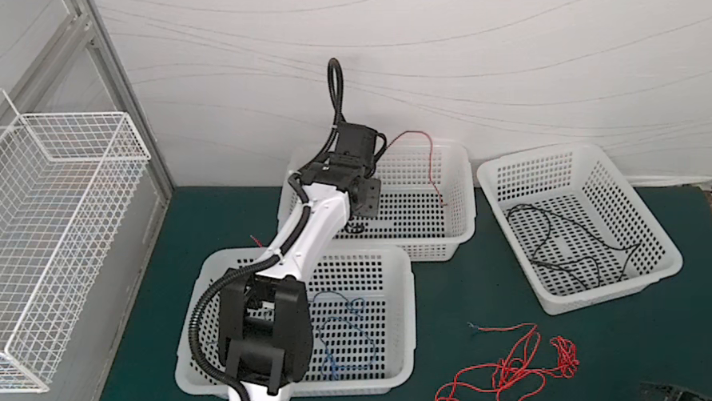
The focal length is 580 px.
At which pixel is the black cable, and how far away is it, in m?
(566, 243), 1.143 m
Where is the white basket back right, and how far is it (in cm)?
(534, 197), 122.0 cm
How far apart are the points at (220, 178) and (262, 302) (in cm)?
65.7
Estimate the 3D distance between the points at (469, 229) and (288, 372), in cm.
48.8
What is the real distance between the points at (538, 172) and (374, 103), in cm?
36.1
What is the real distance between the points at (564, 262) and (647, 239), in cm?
15.3
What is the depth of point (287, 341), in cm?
63.7
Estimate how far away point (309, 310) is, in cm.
65.6
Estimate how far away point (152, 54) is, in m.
1.03
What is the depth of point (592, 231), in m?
1.17
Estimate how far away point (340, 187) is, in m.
0.78
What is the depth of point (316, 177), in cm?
78.9
